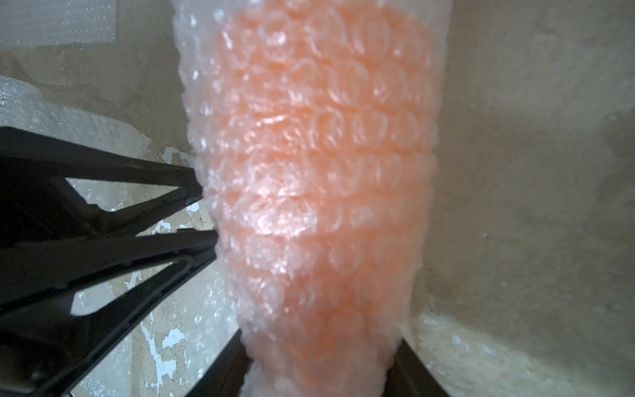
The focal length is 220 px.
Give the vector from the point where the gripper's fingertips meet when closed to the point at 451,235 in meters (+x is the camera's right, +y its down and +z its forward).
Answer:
(0.069, -0.033, 0.018)

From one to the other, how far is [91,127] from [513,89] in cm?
36.1

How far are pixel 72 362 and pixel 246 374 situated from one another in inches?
2.75

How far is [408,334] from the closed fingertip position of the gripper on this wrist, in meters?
0.061

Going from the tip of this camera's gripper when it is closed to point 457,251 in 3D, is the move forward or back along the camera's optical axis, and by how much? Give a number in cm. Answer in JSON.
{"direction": "forward", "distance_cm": 1.8}

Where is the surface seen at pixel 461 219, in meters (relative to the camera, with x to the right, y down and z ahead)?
(0.073, 0.010, 0.112)

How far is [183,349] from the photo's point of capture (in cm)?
19.7

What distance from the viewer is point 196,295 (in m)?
0.188

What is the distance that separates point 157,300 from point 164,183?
5.2cm

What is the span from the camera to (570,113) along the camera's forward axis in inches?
3.73

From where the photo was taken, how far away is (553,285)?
9.9cm

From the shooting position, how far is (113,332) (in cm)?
9.1

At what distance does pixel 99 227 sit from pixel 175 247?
7.0cm

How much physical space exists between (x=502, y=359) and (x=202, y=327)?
0.203m

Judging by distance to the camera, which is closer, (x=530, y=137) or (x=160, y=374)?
(x=530, y=137)

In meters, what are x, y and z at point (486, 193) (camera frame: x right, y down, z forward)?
(0.082, -0.002, 0.107)

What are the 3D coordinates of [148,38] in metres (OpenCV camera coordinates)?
(-0.153, -0.135, 0.203)

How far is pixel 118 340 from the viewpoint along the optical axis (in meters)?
0.094

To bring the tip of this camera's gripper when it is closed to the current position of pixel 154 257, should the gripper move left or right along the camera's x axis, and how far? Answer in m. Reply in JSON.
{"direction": "left", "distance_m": 0.061}

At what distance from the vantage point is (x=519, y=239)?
0.103 metres

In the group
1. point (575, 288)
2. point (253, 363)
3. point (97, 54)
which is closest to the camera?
point (253, 363)

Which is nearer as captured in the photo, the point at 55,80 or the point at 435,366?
the point at 435,366

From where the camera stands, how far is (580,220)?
0.095 m

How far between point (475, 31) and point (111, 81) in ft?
1.020

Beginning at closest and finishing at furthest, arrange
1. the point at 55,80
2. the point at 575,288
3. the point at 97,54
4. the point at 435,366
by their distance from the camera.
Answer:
the point at 575,288 → the point at 435,366 → the point at 97,54 → the point at 55,80

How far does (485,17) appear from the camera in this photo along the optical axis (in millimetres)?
105

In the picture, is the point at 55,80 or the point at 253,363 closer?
the point at 253,363
